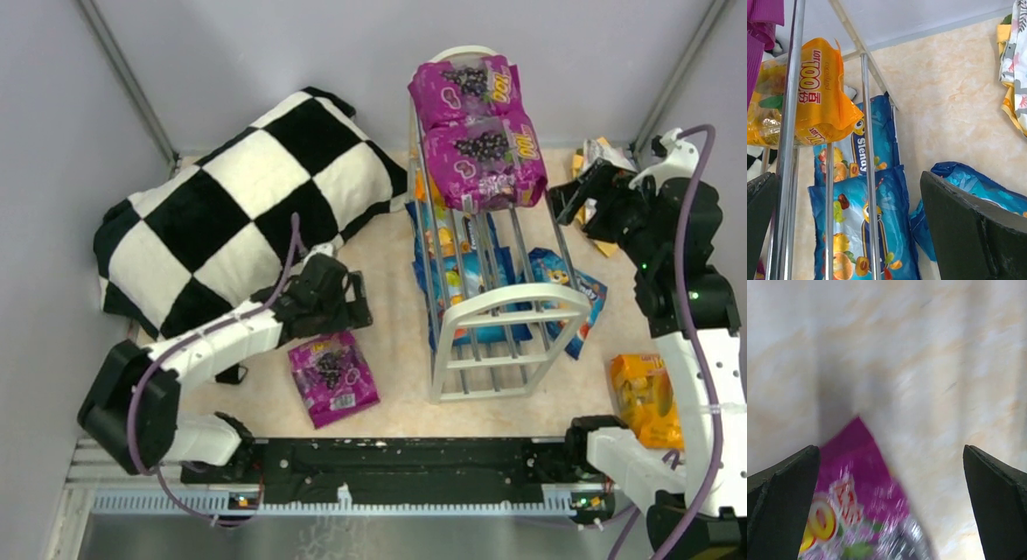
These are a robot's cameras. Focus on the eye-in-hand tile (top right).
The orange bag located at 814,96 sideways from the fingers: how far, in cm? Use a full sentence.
The lateral offset of the orange bag located at 814,96 from the gripper fingertips is 4.3 cm left.
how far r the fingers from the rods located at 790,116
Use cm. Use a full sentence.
The rods located at 790,116 lie roughly 5.9 cm from the fingertips.
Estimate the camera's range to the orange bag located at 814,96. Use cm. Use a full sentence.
From the lens, the orange bag located at 814,96 is about 29.5 cm away.
